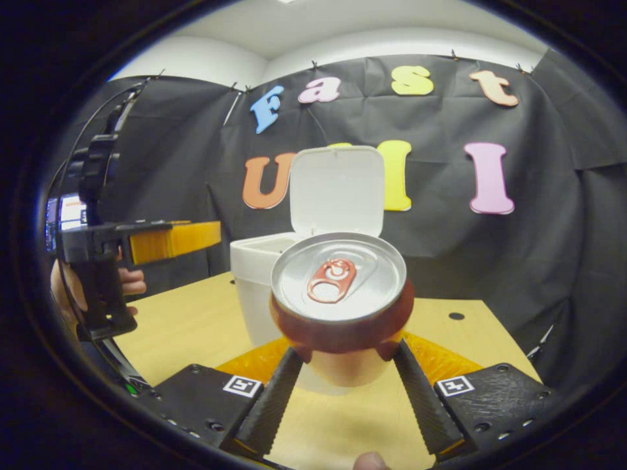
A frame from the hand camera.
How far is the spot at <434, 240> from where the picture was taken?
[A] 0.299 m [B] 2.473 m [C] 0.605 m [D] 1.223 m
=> C
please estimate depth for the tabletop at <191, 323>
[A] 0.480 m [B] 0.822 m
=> A
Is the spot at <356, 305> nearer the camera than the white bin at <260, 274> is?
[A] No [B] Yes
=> B
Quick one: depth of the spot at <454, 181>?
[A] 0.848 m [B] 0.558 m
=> B
